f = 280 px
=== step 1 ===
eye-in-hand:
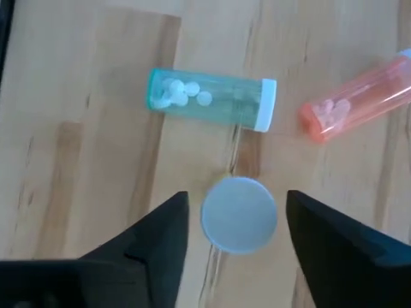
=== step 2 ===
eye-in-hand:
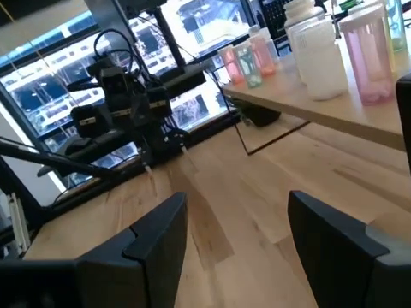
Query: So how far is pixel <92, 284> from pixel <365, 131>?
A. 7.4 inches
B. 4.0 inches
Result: A
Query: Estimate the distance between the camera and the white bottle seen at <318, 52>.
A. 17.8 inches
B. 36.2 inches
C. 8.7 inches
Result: C
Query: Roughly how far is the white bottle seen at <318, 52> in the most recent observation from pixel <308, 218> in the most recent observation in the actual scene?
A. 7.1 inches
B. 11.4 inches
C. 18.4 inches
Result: A
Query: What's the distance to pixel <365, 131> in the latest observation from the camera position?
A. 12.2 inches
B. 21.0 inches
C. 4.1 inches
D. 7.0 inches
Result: D
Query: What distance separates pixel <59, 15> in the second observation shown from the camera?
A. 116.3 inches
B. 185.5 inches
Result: A
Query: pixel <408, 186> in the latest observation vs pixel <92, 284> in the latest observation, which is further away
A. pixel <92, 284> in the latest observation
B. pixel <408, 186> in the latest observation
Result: B
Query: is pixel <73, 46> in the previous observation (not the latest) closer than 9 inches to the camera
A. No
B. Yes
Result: B
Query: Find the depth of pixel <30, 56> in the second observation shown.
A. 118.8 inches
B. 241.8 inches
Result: A
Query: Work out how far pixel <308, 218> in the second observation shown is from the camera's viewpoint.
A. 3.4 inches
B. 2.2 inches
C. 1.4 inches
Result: A
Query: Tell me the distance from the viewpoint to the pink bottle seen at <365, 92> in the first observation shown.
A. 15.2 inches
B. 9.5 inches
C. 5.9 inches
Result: C
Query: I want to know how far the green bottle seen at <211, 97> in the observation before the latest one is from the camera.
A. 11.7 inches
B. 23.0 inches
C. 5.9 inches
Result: C
